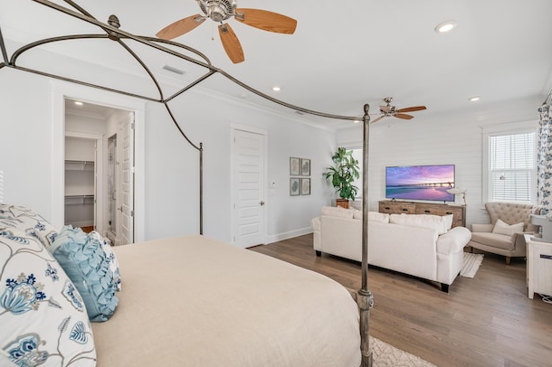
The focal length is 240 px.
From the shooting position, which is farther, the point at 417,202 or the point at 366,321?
the point at 417,202

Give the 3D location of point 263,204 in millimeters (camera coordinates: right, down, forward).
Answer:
(-246, 428, 4863)

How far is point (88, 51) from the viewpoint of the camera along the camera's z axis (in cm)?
272

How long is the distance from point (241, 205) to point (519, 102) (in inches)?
211

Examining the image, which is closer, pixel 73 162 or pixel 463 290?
pixel 463 290

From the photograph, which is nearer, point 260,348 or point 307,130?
point 260,348

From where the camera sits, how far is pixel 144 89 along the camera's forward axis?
10.8 ft

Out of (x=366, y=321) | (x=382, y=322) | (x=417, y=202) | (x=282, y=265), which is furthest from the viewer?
(x=417, y=202)

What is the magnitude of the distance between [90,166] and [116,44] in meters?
4.56

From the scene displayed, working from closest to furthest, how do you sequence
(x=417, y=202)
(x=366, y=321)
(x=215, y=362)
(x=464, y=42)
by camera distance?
(x=215, y=362)
(x=366, y=321)
(x=464, y=42)
(x=417, y=202)

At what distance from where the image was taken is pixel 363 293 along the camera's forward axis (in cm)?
135

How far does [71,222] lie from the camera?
583 cm

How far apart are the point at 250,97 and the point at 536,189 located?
5235 millimetres

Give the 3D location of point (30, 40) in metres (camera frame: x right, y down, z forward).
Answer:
(-2.48, -1.45, 2.44)

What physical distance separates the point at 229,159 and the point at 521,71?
435 cm

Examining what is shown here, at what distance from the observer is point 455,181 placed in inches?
202

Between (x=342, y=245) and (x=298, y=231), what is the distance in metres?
2.04

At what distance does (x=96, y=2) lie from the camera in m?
2.00

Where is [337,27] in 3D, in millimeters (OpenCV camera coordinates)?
(595, -1500, 2373)

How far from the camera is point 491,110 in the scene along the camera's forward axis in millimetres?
4749

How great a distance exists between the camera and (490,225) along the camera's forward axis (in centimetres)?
445

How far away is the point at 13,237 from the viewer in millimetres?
734

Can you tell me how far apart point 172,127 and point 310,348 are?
3359 millimetres
